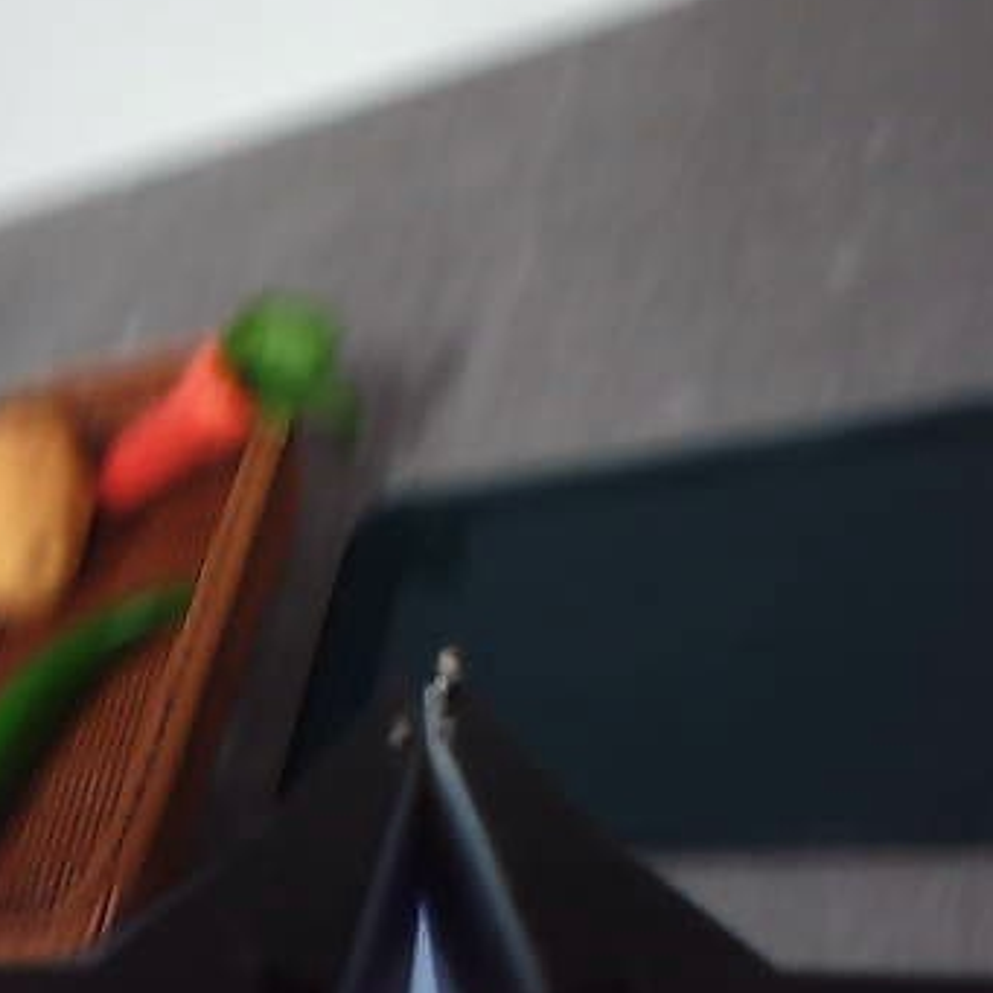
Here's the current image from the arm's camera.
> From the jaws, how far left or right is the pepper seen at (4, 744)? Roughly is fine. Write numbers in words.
seven inches to the left
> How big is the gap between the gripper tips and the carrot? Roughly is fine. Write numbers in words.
seventeen inches
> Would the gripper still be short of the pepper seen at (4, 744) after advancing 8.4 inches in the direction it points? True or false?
true
